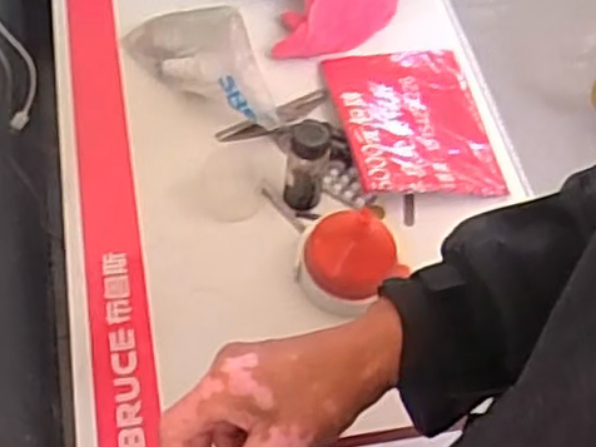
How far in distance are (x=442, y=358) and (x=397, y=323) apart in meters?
0.04

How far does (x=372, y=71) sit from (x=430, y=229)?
0.789 feet

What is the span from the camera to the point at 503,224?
52.0cm

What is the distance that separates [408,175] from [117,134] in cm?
46.8

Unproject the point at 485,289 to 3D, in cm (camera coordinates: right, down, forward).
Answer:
(10.7, 3.8, 48.9)

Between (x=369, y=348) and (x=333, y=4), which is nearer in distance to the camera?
(x=369, y=348)

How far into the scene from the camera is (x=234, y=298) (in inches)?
34.10

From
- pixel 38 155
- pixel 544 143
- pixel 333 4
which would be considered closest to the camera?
pixel 333 4

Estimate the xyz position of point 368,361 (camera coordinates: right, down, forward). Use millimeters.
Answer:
(40, 79, 486)

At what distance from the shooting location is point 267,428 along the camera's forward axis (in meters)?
0.49

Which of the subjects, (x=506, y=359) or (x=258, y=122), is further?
(x=258, y=122)

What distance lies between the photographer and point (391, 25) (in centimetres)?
110.3

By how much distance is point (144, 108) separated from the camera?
982 millimetres

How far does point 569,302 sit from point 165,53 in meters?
0.75

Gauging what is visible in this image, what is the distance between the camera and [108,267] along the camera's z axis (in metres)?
0.87

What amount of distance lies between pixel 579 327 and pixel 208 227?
23.30 inches

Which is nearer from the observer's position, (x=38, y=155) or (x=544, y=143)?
(x=38, y=155)

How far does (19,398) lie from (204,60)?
554mm

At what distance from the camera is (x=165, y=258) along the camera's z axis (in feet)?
2.84

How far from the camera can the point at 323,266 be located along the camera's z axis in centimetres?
83.9

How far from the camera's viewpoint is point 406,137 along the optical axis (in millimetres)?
978

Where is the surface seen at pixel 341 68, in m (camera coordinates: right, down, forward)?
(0.054, -0.194, 1.052)

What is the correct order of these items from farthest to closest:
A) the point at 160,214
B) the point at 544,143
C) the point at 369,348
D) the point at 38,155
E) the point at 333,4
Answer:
1. the point at 544,143
2. the point at 38,155
3. the point at 333,4
4. the point at 160,214
5. the point at 369,348
